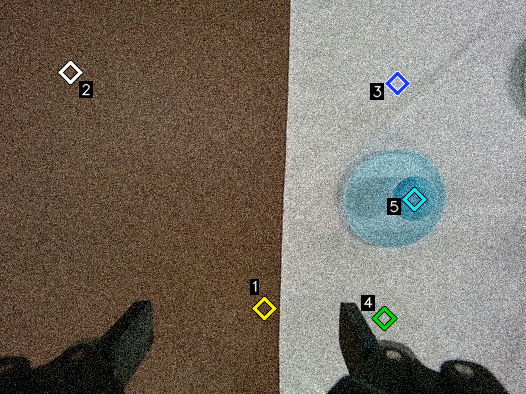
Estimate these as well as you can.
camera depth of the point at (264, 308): 64.3 cm
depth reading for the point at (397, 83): 56.9 cm
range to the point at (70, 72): 58.7 cm
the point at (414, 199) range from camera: 57.2 cm
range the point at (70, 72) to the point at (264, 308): 58.5 cm
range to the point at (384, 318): 63.8 cm
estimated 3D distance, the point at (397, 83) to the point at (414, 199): 21.2 cm
